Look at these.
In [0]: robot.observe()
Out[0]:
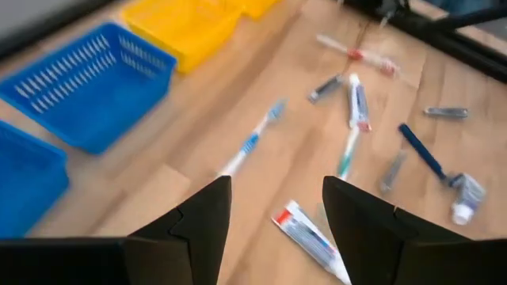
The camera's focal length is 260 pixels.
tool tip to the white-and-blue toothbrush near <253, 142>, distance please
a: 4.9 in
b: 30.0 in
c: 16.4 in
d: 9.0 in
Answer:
d
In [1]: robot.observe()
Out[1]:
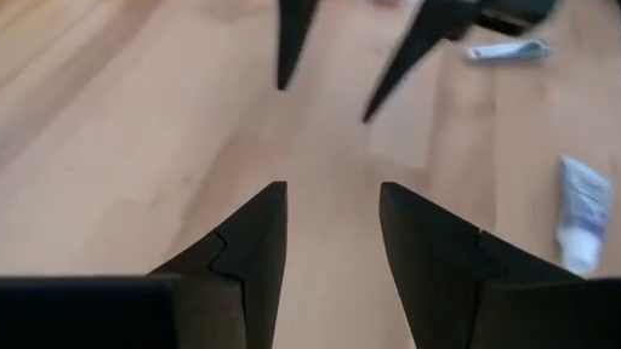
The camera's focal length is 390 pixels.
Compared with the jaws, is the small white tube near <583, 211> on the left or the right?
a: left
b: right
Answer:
b
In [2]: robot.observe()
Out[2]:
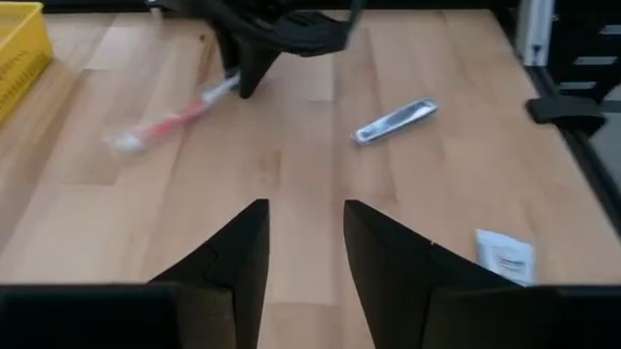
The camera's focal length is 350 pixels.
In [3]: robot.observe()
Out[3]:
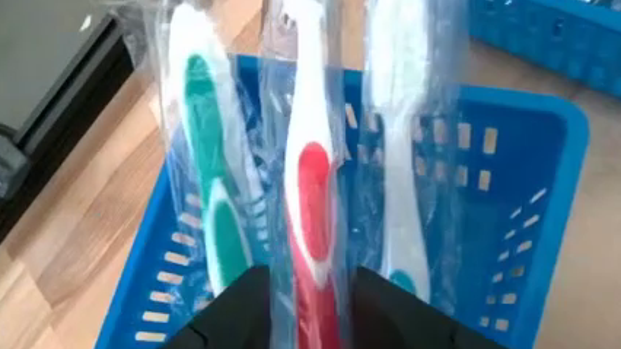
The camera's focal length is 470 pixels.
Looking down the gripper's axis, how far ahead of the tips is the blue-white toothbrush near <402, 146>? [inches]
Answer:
0.4 in
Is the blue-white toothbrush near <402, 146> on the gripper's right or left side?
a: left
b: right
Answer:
b
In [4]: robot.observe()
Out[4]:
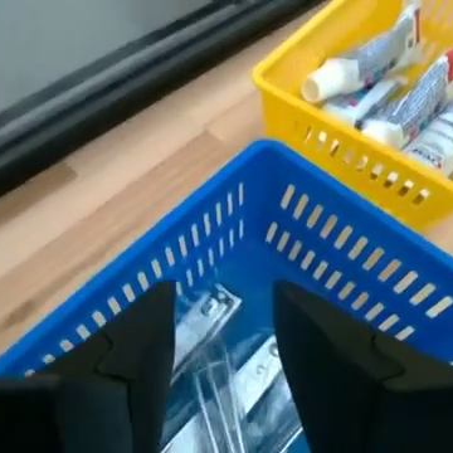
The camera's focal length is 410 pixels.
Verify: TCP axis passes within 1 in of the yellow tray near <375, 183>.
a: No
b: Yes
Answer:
a
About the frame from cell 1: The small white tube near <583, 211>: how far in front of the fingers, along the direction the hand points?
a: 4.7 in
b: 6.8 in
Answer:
a
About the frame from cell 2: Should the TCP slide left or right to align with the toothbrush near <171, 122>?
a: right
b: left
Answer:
b
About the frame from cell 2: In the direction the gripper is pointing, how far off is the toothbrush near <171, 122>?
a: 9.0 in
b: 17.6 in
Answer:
a
